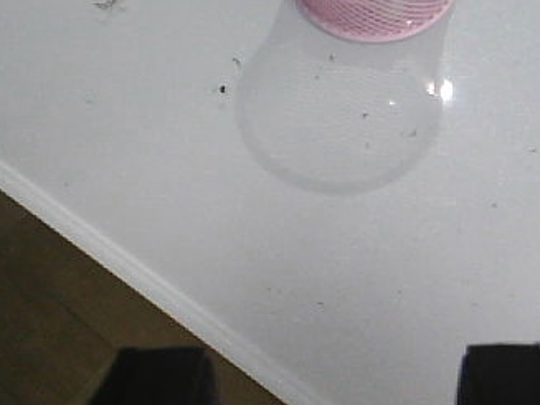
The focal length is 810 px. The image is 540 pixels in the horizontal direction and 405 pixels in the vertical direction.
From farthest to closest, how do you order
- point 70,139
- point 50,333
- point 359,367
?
point 50,333 → point 70,139 → point 359,367

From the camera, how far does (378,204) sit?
34.2 cm

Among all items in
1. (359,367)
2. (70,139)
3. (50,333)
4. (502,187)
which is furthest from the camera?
(50,333)

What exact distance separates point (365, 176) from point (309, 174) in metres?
0.02

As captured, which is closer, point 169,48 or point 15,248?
point 169,48

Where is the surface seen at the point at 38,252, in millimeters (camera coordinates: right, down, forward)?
(-327, 70, 1180)

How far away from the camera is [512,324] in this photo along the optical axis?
31.6cm

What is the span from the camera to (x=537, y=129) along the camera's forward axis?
0.35m

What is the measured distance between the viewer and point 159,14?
0.39 metres

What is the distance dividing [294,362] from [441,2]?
176 mm

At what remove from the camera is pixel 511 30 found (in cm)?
37.5

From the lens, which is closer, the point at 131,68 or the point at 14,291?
the point at 131,68

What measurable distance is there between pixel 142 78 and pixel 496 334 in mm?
193

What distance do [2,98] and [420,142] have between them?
0.620ft

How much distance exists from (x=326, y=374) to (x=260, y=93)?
0.430 feet

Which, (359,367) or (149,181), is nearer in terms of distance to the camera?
(359,367)

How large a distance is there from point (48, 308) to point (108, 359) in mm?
117

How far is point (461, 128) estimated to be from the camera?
0.35m

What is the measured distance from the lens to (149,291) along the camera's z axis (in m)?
0.33

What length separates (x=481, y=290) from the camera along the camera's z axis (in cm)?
32.3

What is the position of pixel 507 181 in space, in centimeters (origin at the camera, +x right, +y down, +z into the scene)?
(10.2, -0.9, 34.2)

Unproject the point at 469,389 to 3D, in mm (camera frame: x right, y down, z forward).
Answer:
(26, 24, 105)

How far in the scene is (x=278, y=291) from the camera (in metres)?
0.33
